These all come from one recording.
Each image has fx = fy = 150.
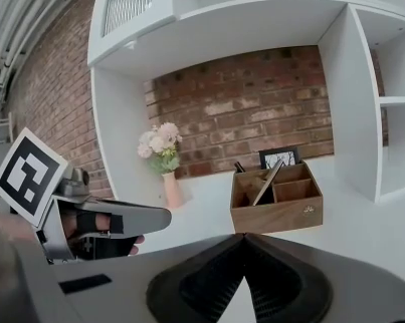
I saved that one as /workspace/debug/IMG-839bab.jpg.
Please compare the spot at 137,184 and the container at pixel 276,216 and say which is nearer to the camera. The container at pixel 276,216.
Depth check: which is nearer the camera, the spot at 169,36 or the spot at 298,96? The spot at 169,36.
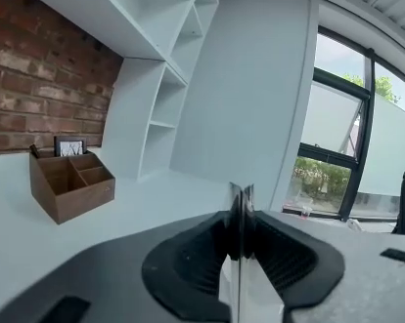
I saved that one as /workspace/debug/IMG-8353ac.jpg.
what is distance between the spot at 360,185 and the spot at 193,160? 1928 millimetres.
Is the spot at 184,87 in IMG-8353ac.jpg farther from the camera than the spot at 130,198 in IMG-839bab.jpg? Yep.
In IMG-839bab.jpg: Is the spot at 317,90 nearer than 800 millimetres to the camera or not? Yep.
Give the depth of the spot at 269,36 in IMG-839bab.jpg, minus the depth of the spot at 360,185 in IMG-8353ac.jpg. -793 millimetres.
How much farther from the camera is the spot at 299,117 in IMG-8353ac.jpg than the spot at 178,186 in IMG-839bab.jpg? 376 millimetres.
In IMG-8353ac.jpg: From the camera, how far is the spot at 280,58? 900 millimetres.
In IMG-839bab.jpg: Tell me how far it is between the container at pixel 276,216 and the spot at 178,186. 386 millimetres.
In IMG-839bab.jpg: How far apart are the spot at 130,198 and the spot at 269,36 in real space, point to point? 673 millimetres.
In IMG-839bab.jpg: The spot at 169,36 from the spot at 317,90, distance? 555 millimetres.
